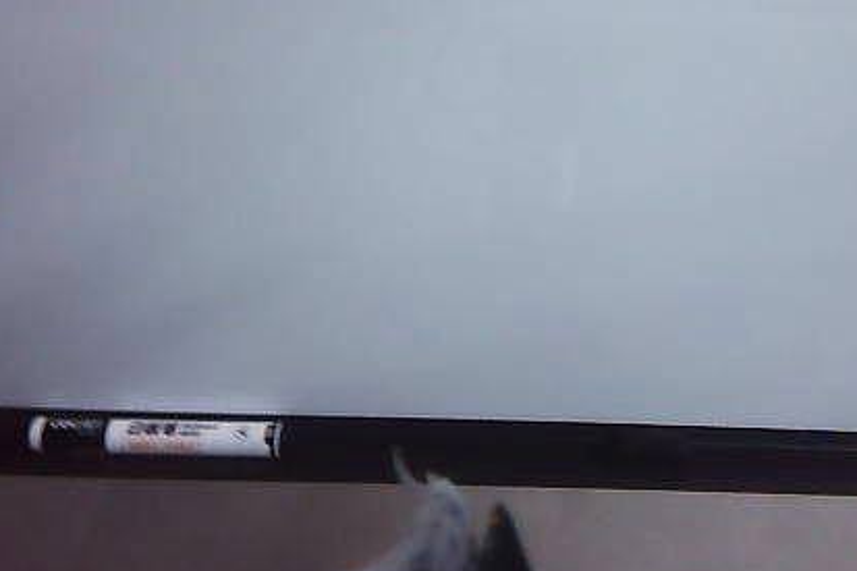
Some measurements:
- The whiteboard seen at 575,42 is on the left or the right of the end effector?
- Right, I think.
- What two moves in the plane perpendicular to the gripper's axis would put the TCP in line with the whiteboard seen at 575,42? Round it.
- It's 0.01 m right and 0.06 m down in the gripper's frame.
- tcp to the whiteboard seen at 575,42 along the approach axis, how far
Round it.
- I'd say 0.29 m.
